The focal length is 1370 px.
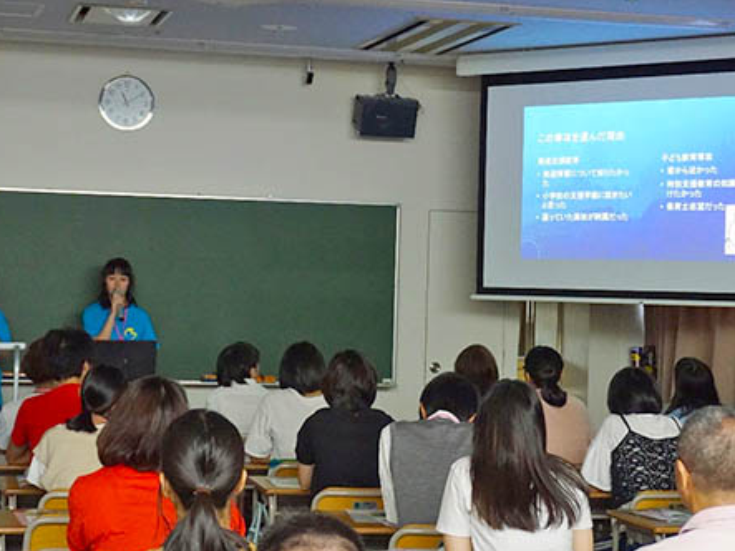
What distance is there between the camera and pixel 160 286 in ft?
30.1

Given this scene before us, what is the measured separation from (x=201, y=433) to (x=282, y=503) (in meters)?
2.99

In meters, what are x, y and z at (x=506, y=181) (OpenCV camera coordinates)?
(0.92, -0.62, 9.03)

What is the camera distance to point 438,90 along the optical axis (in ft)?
31.8

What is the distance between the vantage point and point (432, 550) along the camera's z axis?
4404 millimetres

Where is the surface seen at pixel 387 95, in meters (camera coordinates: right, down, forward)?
(0.14, -1.25, 9.46)

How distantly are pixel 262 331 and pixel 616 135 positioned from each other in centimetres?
273

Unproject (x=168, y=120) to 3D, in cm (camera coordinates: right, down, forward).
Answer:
(-135, -105, 923)

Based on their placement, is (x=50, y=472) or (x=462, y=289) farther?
(x=462, y=289)

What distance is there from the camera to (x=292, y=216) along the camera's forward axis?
9446 millimetres

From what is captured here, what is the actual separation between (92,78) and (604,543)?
4.88m

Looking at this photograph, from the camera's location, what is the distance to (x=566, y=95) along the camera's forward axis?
347 inches

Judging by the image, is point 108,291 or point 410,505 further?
point 108,291

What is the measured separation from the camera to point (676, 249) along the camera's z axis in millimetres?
8444

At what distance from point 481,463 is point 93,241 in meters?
5.65

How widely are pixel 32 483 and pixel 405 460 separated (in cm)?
139

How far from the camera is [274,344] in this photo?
941 cm

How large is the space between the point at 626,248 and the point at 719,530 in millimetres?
6165

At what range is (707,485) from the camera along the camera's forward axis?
2.62 metres

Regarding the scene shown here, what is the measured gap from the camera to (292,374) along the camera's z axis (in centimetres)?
636

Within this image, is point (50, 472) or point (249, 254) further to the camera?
point (249, 254)
